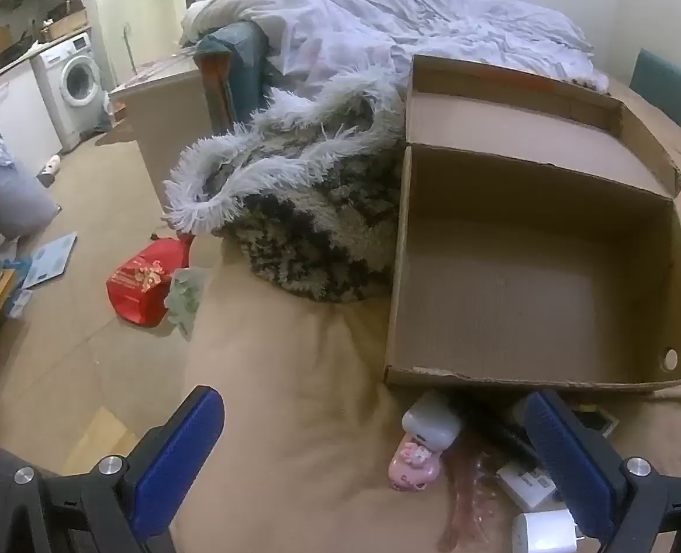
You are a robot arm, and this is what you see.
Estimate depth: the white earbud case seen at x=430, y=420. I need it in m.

0.230 metres

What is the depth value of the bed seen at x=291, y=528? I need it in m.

0.205 metres

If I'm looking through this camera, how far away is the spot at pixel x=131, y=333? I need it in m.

0.880 metres

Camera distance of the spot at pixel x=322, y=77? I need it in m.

0.471 metres

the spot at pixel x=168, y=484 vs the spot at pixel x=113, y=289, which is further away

The spot at pixel x=113, y=289

